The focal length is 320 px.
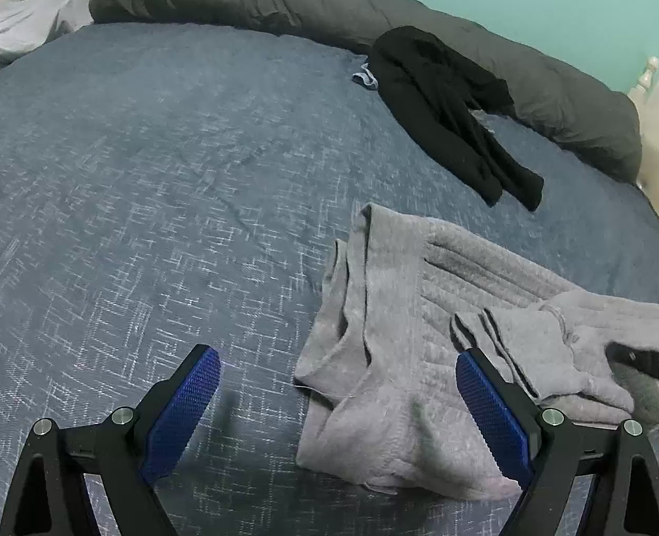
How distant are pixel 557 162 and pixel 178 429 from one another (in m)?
0.89

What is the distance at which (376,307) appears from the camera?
18.4 centimetres

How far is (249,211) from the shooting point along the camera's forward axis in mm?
250

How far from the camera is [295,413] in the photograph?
17.0 cm

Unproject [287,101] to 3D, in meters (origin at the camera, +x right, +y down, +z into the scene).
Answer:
(-0.058, -0.225, 0.395)

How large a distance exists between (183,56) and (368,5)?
46.0 cm

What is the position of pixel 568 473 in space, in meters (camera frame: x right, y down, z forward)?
(0.051, 0.045, 0.044)

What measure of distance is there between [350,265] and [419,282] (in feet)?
0.15

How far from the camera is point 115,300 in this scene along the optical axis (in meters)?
0.17

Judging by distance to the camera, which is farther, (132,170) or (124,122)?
(124,122)

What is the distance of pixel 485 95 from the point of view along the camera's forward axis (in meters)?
0.63

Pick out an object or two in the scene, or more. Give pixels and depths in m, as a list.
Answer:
- blue bedspread (137, 192): 0.229 m
- dark grey duvet (283, 4): 0.552 m
- black garment (446, 108): 0.476 m
- grey knit garment (446, 360): 0.178 m

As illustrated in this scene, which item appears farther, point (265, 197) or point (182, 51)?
point (182, 51)

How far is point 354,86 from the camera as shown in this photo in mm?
500

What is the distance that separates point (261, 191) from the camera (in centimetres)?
26.9

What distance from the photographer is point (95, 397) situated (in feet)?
0.44

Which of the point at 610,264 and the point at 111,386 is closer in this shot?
the point at 111,386

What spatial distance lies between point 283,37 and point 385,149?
0.48m
